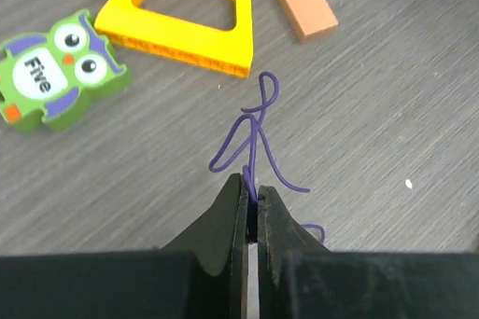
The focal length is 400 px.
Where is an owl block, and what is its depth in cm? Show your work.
Pixel: (60, 70)
Edge pixels: (25, 33), (81, 116)
Size in pixels = sqrt((81 - 25)^2 + (116 - 33)^2) = 100 px
True size ≈ 5.6 cm
Depth = focal length * true size / size in pixels = 400 * 5.6 / 100 = 22.4 cm
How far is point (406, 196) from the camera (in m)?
0.251
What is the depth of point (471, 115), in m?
0.272
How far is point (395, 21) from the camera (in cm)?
28.4
